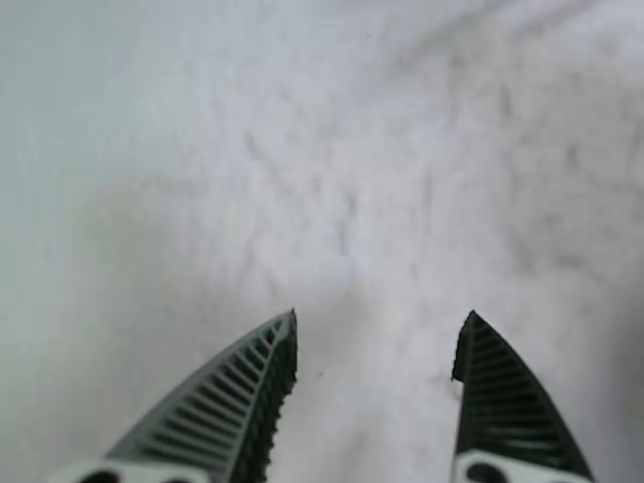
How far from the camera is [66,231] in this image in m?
0.211

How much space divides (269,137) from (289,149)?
0.012 m

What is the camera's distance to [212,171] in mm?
204

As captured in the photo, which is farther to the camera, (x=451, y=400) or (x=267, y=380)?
(x=451, y=400)

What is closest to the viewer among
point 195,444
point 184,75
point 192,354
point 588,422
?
point 195,444

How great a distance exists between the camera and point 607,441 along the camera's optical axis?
14.7cm

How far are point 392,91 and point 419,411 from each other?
0.426ft

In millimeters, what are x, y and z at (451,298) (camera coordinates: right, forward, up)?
(48, 169, -21)

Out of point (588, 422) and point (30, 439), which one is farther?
point (30, 439)

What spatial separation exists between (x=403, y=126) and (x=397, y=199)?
0.033 meters

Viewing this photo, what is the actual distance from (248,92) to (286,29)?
0.036 metres

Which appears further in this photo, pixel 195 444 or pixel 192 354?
pixel 192 354

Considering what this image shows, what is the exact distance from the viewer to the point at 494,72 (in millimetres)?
189

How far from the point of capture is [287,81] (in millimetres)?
209

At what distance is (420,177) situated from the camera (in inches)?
7.23

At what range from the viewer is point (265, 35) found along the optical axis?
0.218 m

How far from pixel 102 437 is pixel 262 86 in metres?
0.164

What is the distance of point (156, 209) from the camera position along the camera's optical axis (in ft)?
0.671

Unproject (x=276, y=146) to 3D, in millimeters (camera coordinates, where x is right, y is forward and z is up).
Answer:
(-20, 201, 43)

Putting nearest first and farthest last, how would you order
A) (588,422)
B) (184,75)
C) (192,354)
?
(588,422) → (192,354) → (184,75)

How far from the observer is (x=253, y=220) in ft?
0.636

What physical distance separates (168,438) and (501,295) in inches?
4.98

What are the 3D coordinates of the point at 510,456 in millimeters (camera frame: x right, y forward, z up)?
(31, 75, -35)
